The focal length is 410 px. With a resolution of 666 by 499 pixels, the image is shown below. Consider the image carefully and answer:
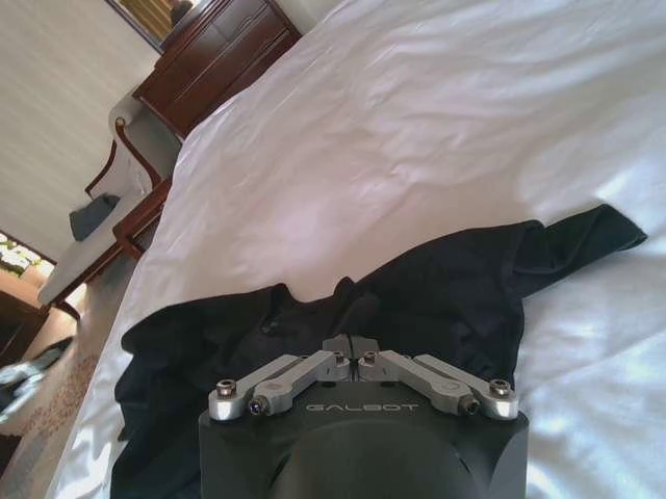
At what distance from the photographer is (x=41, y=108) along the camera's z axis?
10.120ft

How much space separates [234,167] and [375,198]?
51.1cm

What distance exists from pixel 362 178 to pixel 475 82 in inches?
7.46

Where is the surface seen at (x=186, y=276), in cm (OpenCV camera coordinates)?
(-25.5, 4.4, 73.4)

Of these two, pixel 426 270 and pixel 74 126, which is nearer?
pixel 426 270

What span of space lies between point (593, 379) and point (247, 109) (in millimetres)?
1161

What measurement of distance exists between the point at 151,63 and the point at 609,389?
346.5 cm

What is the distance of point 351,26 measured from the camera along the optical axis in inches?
41.13

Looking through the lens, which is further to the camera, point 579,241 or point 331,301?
point 331,301

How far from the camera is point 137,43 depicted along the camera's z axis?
2.92 meters

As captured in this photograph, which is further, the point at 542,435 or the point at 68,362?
the point at 68,362

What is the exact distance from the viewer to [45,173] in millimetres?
3369

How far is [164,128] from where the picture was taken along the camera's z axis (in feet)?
10.24

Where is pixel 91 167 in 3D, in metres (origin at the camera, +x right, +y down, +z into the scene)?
(-1.990, -0.703, 3.400)

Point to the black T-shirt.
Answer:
(416, 303)

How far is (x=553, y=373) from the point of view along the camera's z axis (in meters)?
0.26

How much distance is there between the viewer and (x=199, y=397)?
430mm

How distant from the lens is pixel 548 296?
0.29 m
